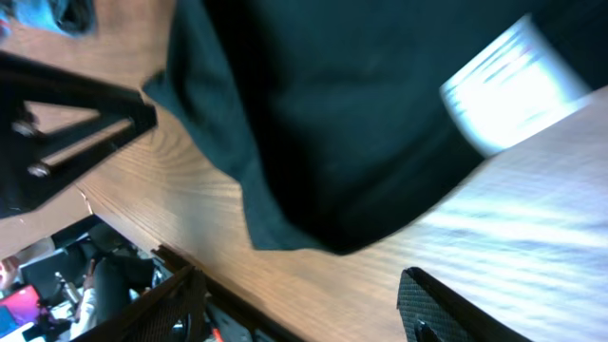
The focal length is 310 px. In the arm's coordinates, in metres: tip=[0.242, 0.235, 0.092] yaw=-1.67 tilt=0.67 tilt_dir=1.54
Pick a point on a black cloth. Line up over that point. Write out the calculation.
Black cloth: at (298, 84)
Going straight down, the gripper lands at: (414, 172)
Error right in the picture ≈ -0.083 m
Error up in the picture ≈ 0.034 m
Picture right, in the arm's axes = (cos(yaw), sin(yaw)) = (cos(-1.67), sin(-1.67)) = (-0.099, -0.995)
Picture up, in the arm's axes = (-sin(yaw), cos(yaw)) = (0.995, -0.099)
Move = error right × picture right + error up × picture up = -0.083 × (-0.099, -0.995) + 0.034 × (0.995, -0.099) = (0.042, 0.079) m
Target = tip + move = (0.242, 0.235) + (0.042, 0.079) = (0.284, 0.314) m
Distance to move = √(0.042² + 0.079²) = 0.089 m
Lined up before moving (within 0.02 m)? 0.089 ≥ 0.02, so no
